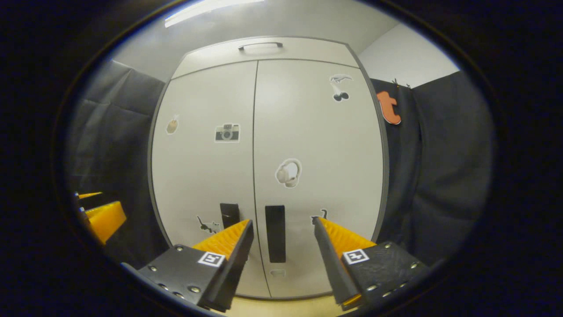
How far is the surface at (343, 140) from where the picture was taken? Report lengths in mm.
Around 217mm.

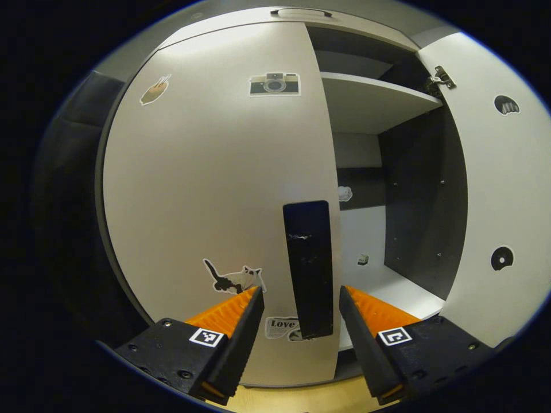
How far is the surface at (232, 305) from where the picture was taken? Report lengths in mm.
Around 111mm.

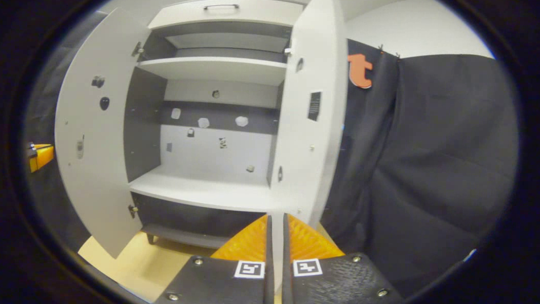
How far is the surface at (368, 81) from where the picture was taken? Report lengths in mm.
Around 711mm.

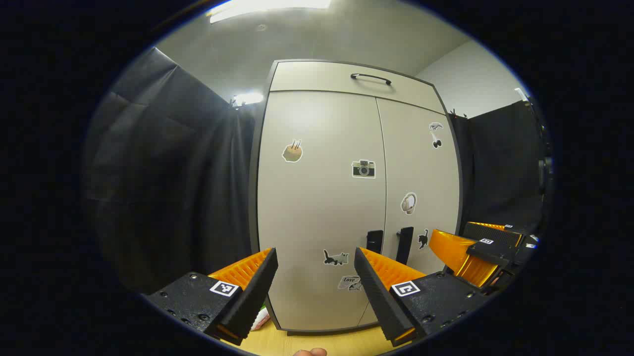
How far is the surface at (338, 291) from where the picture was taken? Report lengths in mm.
Around 275mm.

